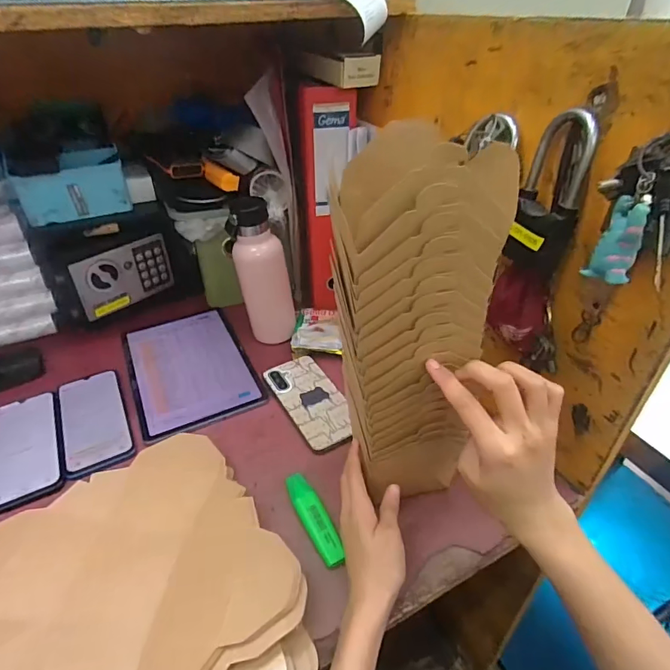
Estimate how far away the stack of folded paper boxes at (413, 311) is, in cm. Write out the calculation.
Edge pixels: (457, 142), (376, 502)
Physical size across the view ~ 28.8 cm
Apparent size = sqrt((457 - 376)**2 + (502 - 142)**2) = 369 px
Focal length ~ 440 px
Depth = focal length * physical size / apparent size = 440 * 28.8 / 369 = 34.3 cm
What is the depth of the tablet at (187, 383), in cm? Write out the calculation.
Edge pixels: (134, 389), (245, 355)
Physical size across the view ~ 17.0 cm
Apparent size = sqrt((245 - 134)**2 + (389 - 355)**2) = 116 px
Depth = focal length * physical size / apparent size = 440 * 17.0 / 116 = 64.5 cm
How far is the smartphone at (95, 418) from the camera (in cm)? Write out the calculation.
Edge pixels: (80, 379), (102, 468)
Physical size across the view ~ 11.8 cm
Apparent size = sqrt((102 - 80)**2 + (468 - 379)**2) = 92 px
Depth = focal length * physical size / apparent size = 440 * 11.8 / 92 = 56.4 cm
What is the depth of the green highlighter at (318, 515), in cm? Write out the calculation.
Edge pixels: (292, 474), (341, 565)
Physical size across the view ~ 10.7 cm
Apparent size = sqrt((341 - 292)**2 + (565 - 474)**2) = 103 px
Depth = focal length * physical size / apparent size = 440 * 10.7 / 103 = 45.7 cm
